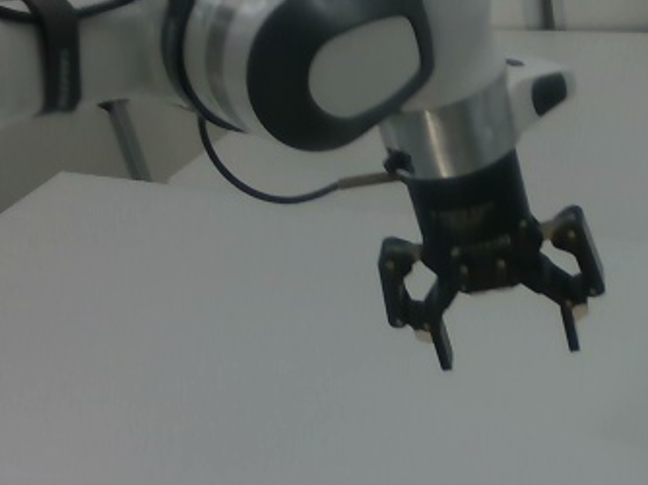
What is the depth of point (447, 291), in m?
0.795
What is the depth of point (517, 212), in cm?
75.2
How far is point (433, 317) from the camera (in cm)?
81.3
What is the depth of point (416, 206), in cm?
75.4
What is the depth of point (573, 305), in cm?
79.9
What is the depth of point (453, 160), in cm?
70.8
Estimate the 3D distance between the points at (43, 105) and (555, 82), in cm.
30.9
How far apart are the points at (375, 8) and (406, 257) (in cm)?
21.8
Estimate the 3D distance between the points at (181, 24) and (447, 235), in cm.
20.8
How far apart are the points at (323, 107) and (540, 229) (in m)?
0.210
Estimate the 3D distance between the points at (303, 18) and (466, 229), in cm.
19.1
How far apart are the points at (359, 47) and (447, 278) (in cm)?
21.3
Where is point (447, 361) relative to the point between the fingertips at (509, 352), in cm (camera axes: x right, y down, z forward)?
-4.4, 0.7, -0.2
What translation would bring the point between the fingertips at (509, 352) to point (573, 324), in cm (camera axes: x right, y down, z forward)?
4.3, -2.0, -2.6
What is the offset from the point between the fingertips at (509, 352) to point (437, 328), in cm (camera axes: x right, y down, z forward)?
-5.1, -1.7, -1.7
